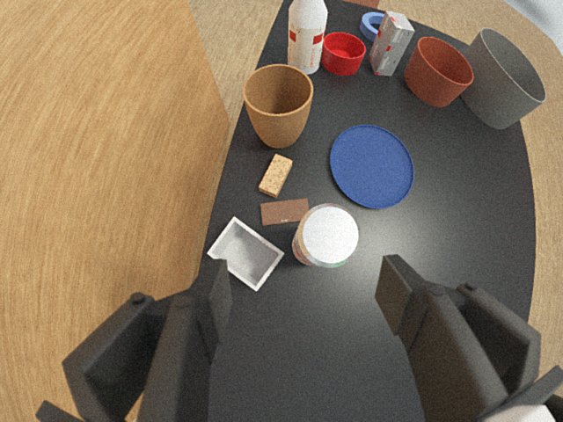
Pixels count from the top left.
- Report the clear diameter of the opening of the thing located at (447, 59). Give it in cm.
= 11.6
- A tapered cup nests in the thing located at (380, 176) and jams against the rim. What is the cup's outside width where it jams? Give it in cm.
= 13.1
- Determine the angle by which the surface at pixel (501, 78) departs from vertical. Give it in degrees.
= 0
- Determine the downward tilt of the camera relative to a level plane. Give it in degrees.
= 78
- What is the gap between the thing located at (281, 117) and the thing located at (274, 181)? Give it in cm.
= 1.3
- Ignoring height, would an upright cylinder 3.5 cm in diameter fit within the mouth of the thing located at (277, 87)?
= yep
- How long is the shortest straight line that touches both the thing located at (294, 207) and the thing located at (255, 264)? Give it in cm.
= 1.4
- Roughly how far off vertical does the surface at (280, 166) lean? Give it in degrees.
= 90
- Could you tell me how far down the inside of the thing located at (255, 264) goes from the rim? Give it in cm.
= 4.9
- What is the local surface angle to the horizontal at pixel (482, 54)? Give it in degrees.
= 90
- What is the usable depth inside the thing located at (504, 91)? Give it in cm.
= 12.5
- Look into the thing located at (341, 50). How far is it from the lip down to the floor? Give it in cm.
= 4.3
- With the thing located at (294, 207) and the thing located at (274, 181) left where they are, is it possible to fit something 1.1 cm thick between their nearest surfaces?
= nope
